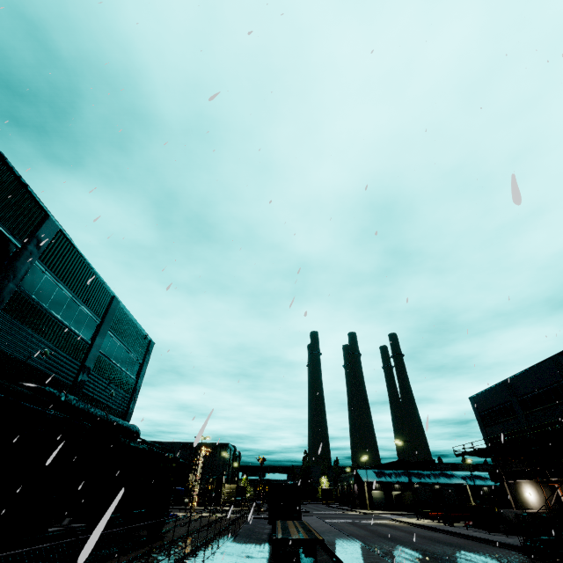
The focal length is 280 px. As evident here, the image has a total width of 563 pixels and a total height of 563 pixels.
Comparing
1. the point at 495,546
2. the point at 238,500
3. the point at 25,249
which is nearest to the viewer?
the point at 25,249

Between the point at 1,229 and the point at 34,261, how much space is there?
215cm

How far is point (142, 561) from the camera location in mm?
13375

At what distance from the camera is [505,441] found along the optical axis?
36.0 metres

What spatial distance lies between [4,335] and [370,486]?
82280 millimetres

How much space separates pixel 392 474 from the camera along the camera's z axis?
69438mm

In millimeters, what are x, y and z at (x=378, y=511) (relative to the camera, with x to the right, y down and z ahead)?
(21021, 49746, 60875)

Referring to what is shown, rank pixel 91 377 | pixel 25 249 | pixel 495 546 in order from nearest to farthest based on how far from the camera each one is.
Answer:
pixel 25 249
pixel 91 377
pixel 495 546

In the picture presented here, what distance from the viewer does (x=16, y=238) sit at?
1405 centimetres

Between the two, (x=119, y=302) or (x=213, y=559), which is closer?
(x=213, y=559)

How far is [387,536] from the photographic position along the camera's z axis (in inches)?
1035

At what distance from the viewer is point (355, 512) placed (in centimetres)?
6100

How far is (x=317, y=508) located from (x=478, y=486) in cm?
4331

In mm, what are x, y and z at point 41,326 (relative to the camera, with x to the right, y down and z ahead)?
(-13346, 2522, 15672)

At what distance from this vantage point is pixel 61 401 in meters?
15.1

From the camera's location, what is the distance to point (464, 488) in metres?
74.8

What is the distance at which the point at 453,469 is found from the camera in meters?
79.9

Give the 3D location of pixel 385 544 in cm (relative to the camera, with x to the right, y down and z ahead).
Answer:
(812, 2046, 2194)

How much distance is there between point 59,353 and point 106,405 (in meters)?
7.06

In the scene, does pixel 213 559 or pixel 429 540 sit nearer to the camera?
pixel 213 559

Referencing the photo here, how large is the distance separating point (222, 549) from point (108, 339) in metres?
16.3

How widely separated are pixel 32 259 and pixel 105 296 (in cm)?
685

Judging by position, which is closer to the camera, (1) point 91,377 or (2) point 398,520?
(1) point 91,377
